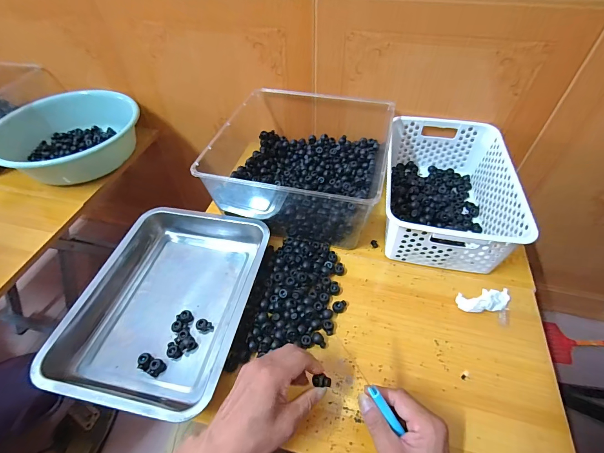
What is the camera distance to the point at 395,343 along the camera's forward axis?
1.477ft

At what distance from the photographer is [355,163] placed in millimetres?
656

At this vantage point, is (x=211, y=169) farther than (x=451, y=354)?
Yes

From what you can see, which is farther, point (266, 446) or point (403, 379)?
point (403, 379)

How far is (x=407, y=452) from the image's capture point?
0.311m

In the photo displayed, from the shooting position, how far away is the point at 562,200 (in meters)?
0.704

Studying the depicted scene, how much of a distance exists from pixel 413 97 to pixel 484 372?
0.518 metres

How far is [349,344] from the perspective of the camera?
451 millimetres

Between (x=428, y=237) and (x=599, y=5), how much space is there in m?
0.427

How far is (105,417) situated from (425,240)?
2.890ft

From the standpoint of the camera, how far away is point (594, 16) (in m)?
0.471

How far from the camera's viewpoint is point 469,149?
2.144ft

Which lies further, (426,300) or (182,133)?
(182,133)

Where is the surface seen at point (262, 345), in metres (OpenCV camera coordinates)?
(-0.055, 0.169, 0.441)

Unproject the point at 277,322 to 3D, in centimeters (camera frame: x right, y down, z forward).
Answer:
(-3.7, 14.1, 45.8)

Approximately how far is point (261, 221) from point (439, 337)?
0.333 m

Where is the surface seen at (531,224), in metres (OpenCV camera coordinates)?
(0.329, -0.003, 0.448)

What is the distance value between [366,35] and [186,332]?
587 mm

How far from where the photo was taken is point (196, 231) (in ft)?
1.988

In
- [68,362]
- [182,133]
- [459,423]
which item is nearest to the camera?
[459,423]

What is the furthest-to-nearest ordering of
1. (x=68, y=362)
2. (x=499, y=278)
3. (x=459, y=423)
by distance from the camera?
(x=499, y=278) → (x=68, y=362) → (x=459, y=423)

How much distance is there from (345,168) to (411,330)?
1.149ft

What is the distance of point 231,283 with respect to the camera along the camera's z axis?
522 millimetres
